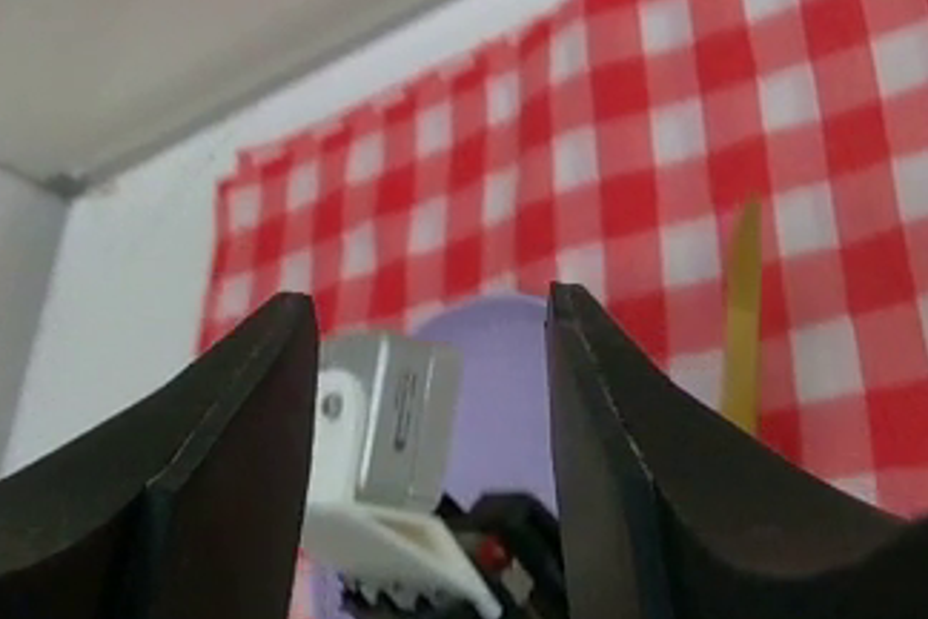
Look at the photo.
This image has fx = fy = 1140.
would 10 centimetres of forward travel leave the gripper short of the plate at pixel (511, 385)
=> Yes.
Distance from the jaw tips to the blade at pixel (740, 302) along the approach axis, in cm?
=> Something like 18.5 centimetres.
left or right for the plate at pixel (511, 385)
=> My answer: right.
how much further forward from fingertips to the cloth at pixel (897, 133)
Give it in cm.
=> It's 23.4 centimetres.
